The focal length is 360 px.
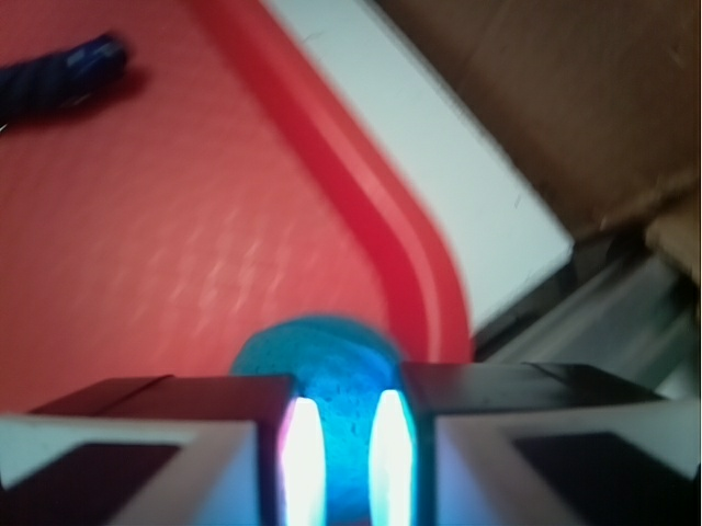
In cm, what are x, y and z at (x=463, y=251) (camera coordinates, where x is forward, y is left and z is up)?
(10.9, -3.9, 0.5)

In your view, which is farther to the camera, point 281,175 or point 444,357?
point 281,175

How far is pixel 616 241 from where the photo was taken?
0.114m

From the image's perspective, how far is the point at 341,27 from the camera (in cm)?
12.6

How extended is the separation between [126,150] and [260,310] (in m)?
0.061

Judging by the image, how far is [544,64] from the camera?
0.323ft

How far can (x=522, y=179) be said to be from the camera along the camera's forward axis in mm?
128

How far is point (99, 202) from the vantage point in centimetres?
9.7

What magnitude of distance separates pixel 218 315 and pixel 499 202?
0.093 m

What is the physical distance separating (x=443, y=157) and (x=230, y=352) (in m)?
0.088

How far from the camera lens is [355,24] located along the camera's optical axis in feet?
0.417

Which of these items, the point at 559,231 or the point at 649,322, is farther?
the point at 559,231

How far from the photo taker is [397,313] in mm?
93

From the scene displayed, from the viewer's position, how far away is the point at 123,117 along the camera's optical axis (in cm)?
10.3

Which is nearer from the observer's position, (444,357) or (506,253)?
(444,357)

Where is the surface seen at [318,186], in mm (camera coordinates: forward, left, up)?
(103, 4, 23)

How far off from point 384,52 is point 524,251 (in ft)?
0.276

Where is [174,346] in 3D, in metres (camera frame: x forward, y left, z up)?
(0.091, 0.040, -0.020)

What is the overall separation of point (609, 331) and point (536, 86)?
74 mm

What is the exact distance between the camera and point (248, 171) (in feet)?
0.342

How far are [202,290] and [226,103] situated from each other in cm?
5.8
